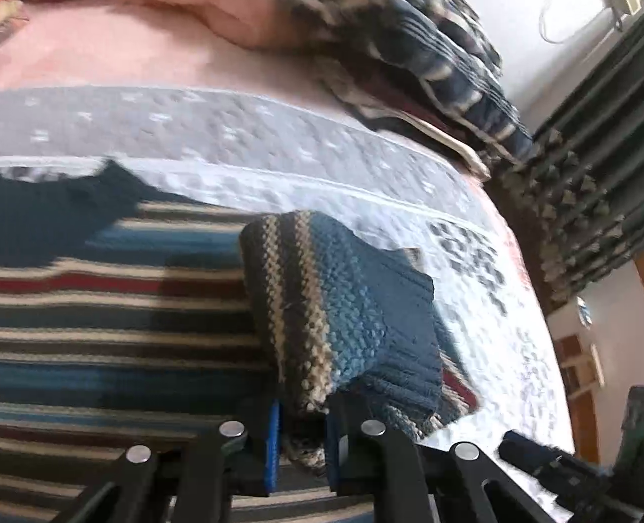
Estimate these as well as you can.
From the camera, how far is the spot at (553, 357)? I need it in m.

0.444

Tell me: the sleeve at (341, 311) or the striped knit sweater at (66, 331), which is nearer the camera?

sleeve

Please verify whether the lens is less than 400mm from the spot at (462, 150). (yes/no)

no

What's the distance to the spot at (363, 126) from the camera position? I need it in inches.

18.0

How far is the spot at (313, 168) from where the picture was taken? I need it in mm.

329

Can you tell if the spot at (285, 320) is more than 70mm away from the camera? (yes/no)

yes

